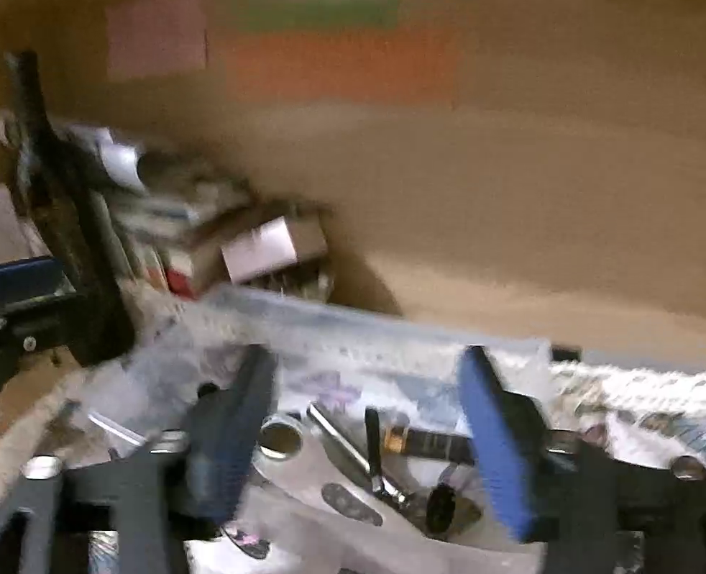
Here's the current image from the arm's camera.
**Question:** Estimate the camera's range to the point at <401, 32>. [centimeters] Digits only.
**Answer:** 30.9

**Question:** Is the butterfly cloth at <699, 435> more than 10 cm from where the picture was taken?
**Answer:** yes

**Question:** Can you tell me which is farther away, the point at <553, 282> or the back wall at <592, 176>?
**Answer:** point at <553, 282>

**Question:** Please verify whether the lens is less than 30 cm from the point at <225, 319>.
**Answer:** no

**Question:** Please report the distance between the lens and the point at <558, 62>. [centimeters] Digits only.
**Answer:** 28.0

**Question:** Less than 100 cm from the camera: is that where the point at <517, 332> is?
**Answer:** yes

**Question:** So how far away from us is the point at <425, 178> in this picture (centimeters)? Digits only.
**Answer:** 37.0

